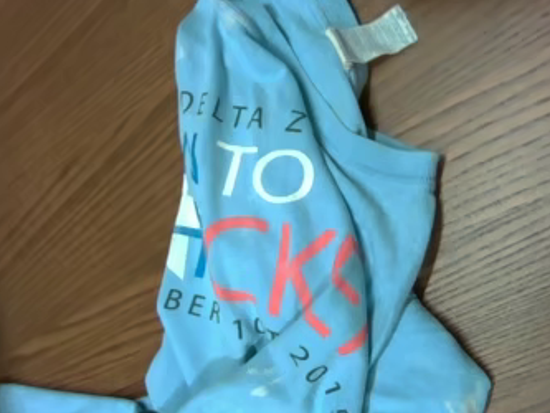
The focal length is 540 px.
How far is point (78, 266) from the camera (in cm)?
44.9
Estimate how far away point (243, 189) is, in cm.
33.1
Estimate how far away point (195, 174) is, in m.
0.34
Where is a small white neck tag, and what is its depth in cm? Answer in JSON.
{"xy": [370, 40], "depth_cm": 32.1}
